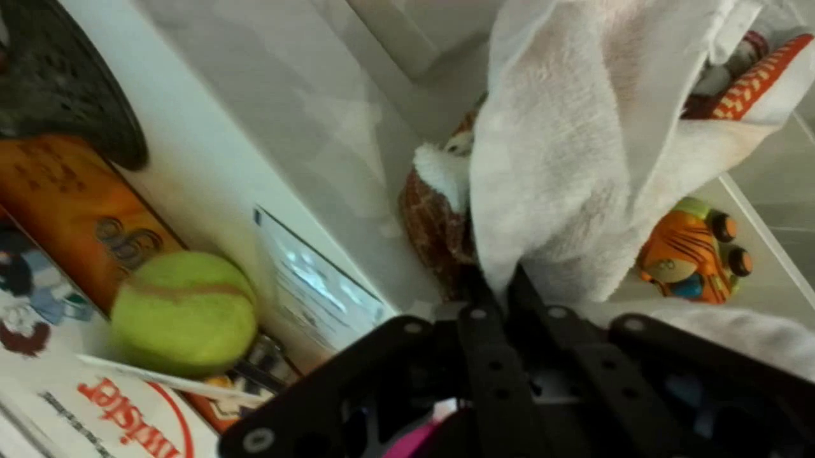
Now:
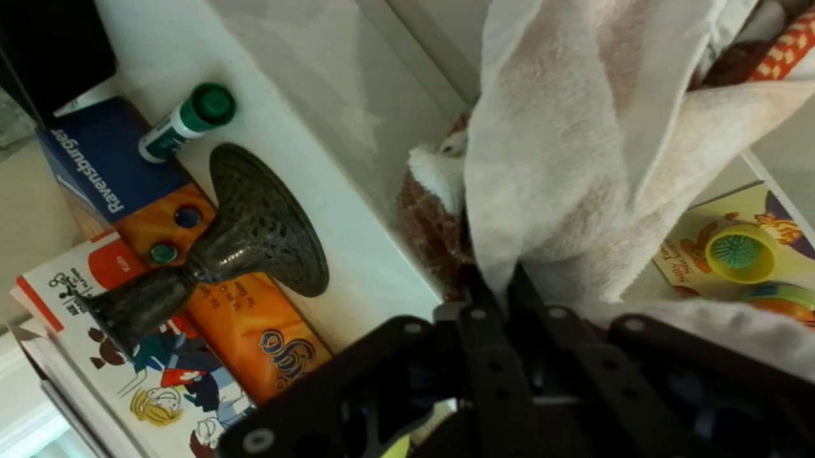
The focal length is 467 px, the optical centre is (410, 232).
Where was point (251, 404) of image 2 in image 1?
[77, 292]
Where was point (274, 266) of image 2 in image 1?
[78, 123]
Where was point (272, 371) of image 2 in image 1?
[107, 260]
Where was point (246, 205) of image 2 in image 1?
[26, 39]
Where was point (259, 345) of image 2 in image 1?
[92, 233]
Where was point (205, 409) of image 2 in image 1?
[15, 294]
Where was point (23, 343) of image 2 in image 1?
out of view
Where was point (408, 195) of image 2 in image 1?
moved
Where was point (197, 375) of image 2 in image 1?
[6, 258]
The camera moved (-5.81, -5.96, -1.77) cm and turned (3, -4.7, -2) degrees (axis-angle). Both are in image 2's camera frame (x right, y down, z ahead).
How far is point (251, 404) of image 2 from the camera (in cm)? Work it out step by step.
Match in image 1: (77, 292)
Lens distortion: small
Without the rotation = (77, 292) rotated by (-3, 4.7, 2) degrees = (127, 303)
Shift in x = 127 - 251 = -124 px
Pixels from centre = 127 - 410 = -283 px
Depth = (focal length · move right - pixels from centre · move ahead) / shift = (467 · (-5.81) - (-283) · (-1.77)) / (-124) = (-2713.27 - 500.91) / (-124) = -3214.18 / (-124) = 25.9 cm
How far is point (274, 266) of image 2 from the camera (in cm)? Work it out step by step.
Match in image 1: (78, 123)
Lens distortion: small
Without the rotation = (78, 123) rotated by (-3, 4.7, 2) degrees = (139, 143)
Shift in x = 139 - 274 = -135 px
Pixels from centre = 139 - 410 = -271 px
Depth = (focal length · move right - pixels from centre · move ahead) / shift = (467 · (-5.81) - (-271) · (-1.77)) / (-135) = (-2713.27 - 479.67) / (-135) = -3192.94 / (-135) = 23.7 cm
